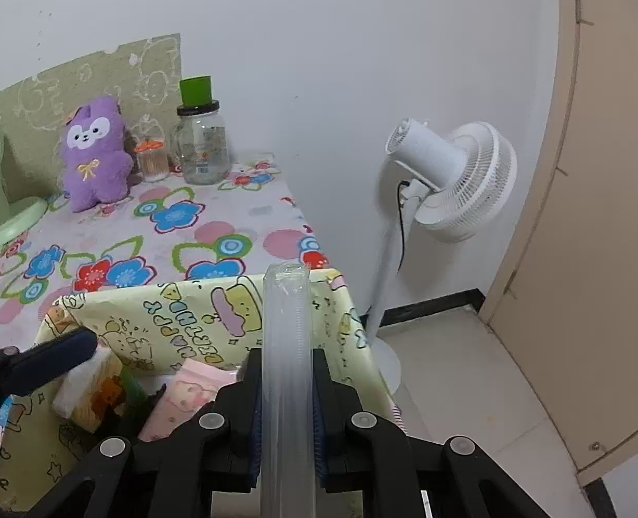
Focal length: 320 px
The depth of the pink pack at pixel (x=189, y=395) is 174mm.
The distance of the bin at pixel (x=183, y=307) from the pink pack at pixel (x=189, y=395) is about 56mm.
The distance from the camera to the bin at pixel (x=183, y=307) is 184mm.
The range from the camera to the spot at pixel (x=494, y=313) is 1197mm.
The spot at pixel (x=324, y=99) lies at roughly 633mm from the camera.
